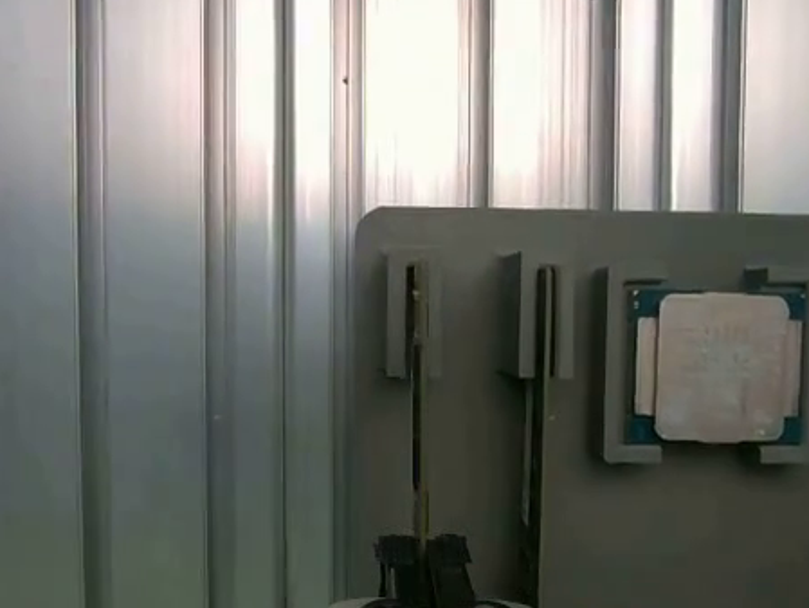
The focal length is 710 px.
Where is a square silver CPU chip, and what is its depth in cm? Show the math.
Location: (725, 345)
Endpoints: (727, 294), (727, 442)
Span in the image = 442 - 294 = 148 px
Physical span ~ 4.3 cm
Depth = focal length * physical span / span in the image = 710 * 4.3 / 148 = 20.6 cm
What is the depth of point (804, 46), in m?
0.22
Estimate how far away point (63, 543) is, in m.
0.22
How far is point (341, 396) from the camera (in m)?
0.22
